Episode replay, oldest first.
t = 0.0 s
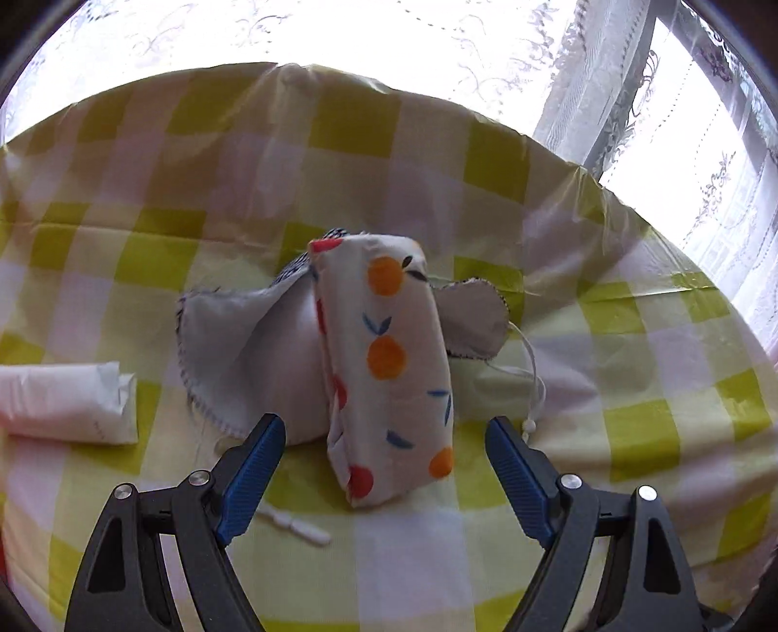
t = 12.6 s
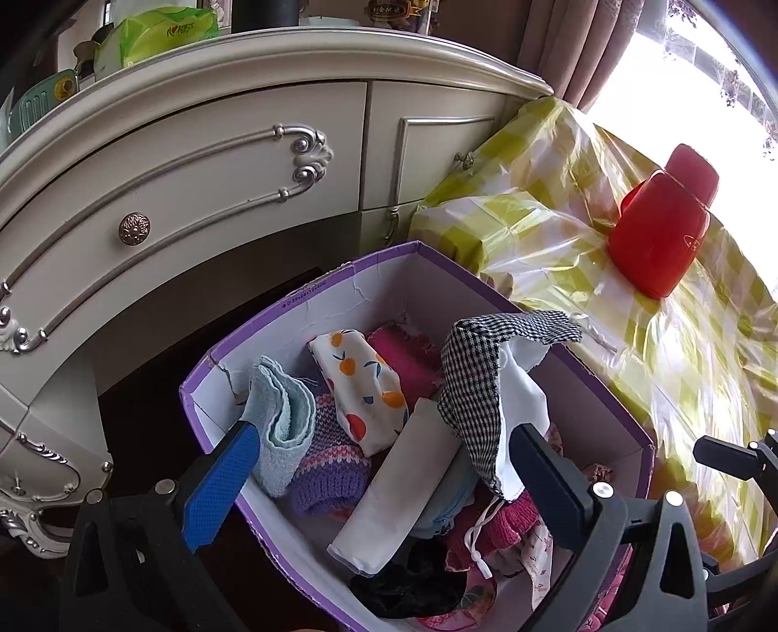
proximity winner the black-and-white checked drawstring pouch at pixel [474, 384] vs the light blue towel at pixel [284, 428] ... the black-and-white checked drawstring pouch
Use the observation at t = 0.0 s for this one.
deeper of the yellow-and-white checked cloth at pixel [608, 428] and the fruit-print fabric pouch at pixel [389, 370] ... the yellow-and-white checked cloth
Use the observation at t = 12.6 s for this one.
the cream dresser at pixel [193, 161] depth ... 17.1 centimeters
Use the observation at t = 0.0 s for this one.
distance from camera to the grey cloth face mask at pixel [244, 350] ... 12.1 centimeters
